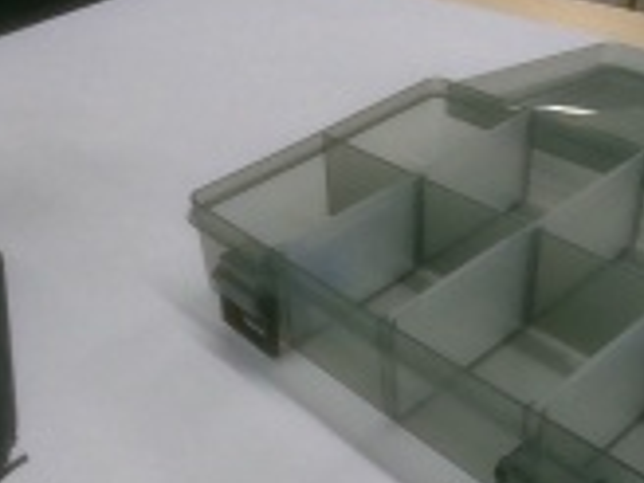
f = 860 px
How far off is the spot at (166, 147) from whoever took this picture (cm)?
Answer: 42.0 cm.
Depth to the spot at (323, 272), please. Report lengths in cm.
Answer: 28.6 cm.
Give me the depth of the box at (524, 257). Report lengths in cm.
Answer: 27.1 cm.
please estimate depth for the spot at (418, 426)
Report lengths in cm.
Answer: 24.9 cm.
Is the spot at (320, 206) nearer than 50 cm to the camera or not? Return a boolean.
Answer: True
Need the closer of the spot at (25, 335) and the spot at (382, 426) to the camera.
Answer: The spot at (382, 426).
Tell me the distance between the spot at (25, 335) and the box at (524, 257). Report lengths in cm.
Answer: 17.6 cm.
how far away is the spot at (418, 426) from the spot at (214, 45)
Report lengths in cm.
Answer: 34.1 cm.
